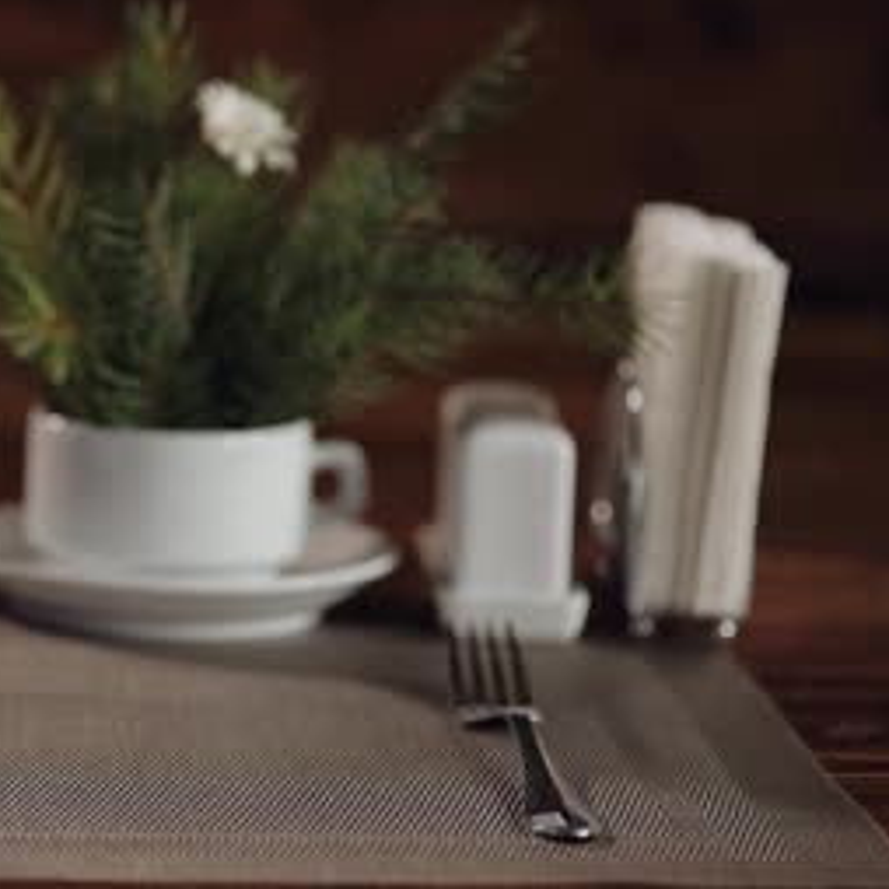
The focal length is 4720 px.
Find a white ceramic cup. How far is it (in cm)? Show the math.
Position in the image: (183, 495)
Opposite edges: (26, 495), (365, 495)
Size in pixels = 365 − 26 = 339 px
True size ≈ 11.2 cm
Depth = focal length × true size ÷ size in pixels = 4720 × 11.2 ÷ 339 = 155.9 cm
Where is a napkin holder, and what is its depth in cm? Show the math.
Position in the image: (628, 516)
Opposite edges: (614, 369), (663, 638)
Size in pixels = √((663 − 614)² + (638 − 369)²) = 273 px
True size ≈ 9.3 cm
Depth = focal length × true size ÷ size in pixels = 4720 × 9.3 ÷ 273 = 160.8 cm
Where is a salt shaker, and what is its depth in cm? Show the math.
Position in the image: (509, 519)
Opposite edges: (498, 393), (519, 635)
Size in pixels = √((519 − 498)² + (635 − 393)²) = 243 px
True size ≈ 8.1 cm
Depth = focal length × true size ÷ size in pixels = 4720 × 8.1 ÷ 243 = 157.3 cm
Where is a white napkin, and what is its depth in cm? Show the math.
Position in the image: (701, 407)
Opposite edges: (698, 614), (705, 215)
Size in pixels = √((705 − 698)² + (614 − 215)²) = 399 px
True size ≈ 13.4 cm
Depth = focal length × true size ÷ size in pixels = 4720 × 13.4 ÷ 399 = 158.5 cm
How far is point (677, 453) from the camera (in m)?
1.588
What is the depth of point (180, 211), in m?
1.550
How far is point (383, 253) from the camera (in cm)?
155.9
